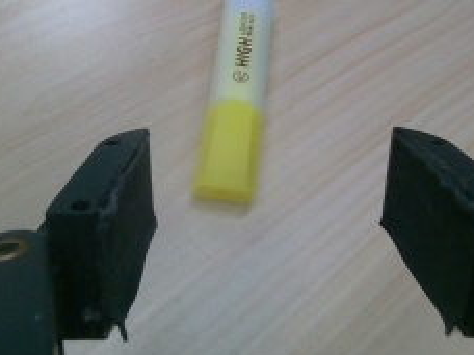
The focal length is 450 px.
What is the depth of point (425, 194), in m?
0.09
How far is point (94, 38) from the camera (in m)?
0.22
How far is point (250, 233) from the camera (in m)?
0.17
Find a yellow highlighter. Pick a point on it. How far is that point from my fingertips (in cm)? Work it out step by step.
Where the fingertips would meet: pixel (267, 158), depth ≈ 11.2 cm
Yellow highlighter: pixel (225, 181), depth ≈ 17.1 cm
Ahead = object depth - fingertip depth = 17.1 - 11.2 = 5.9 cm
Right of the fingertips ≈ -1.0 cm
Down from the fingertips ≈ 1.2 cm
Total distance = sqrt(ahead^2 + right^2 + down^2) = sqrt(5.9^2 + (-1.0)^2 + 1.2^2) = 6.1 cm
